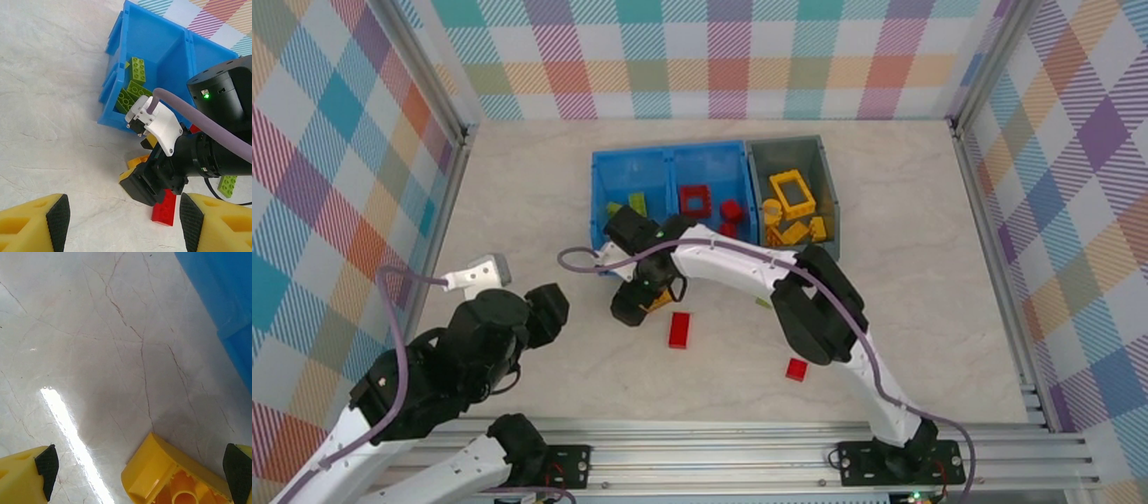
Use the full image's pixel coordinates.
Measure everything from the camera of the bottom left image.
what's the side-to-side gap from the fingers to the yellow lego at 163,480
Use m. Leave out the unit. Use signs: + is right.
0.012

